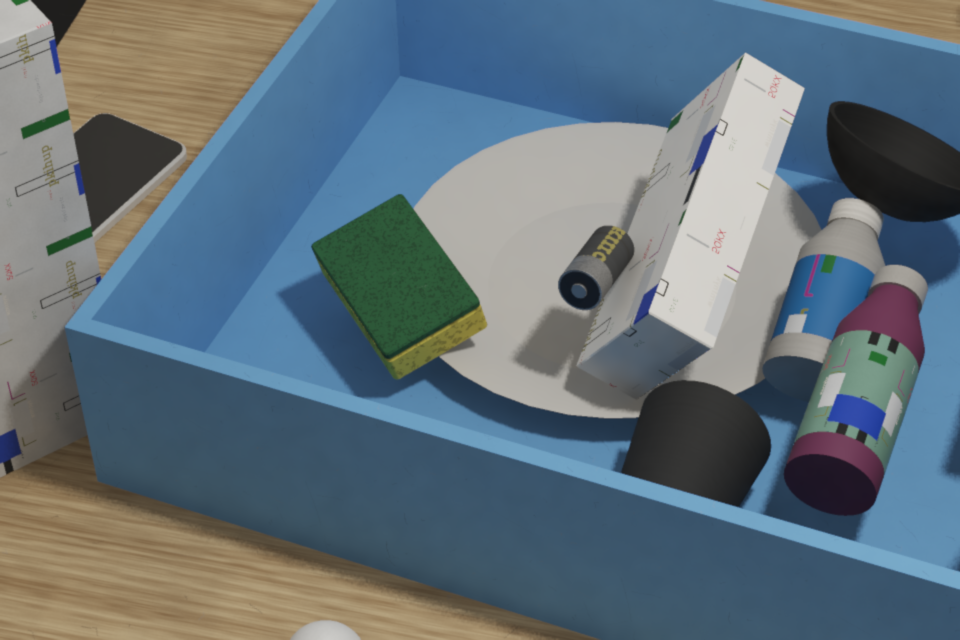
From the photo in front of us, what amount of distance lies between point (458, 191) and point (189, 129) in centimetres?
20.2

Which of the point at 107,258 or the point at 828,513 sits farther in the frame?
the point at 107,258

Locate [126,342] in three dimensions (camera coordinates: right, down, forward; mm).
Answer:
(-181, 12, 1127)

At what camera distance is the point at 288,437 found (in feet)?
3.69

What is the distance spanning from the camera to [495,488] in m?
1.08

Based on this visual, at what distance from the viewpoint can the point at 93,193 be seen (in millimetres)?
1383

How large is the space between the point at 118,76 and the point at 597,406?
45.7cm

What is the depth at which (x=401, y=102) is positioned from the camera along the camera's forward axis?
1450 mm

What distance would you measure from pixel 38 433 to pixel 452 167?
33.3 centimetres

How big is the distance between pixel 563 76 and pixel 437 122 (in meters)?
0.09

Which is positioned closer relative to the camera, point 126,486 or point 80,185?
point 80,185

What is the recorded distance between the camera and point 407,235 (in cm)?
126.1

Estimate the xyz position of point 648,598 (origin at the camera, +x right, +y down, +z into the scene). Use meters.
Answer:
(0.084, 0.139, 1.095)

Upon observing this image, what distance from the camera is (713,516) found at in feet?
3.39

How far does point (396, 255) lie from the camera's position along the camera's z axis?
1.25m

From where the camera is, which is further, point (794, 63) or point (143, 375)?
point (794, 63)

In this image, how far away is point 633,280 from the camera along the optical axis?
3.946 feet
